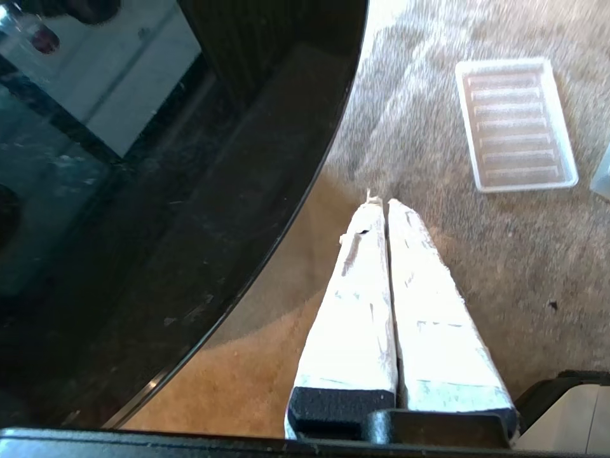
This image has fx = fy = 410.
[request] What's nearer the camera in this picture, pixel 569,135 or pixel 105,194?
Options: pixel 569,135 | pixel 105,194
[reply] pixel 105,194
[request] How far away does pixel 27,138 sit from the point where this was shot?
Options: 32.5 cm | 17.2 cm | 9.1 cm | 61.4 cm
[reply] 32.5 cm
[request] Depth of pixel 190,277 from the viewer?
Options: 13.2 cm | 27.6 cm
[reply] 27.6 cm
